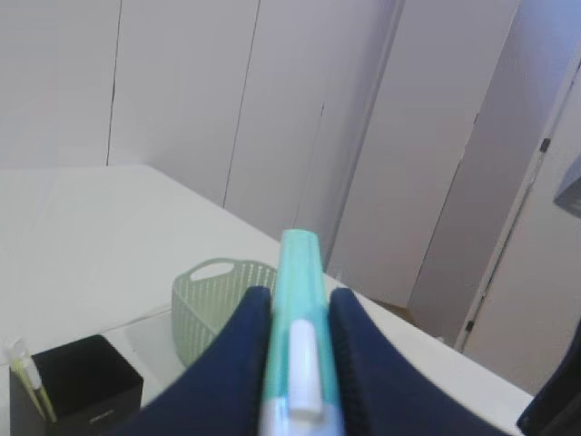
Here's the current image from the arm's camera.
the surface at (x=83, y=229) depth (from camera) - 78.9 cm.
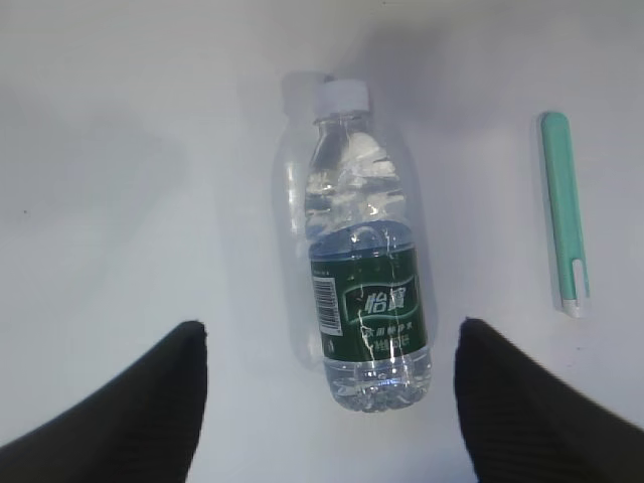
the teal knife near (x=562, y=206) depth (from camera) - 31.1 cm.
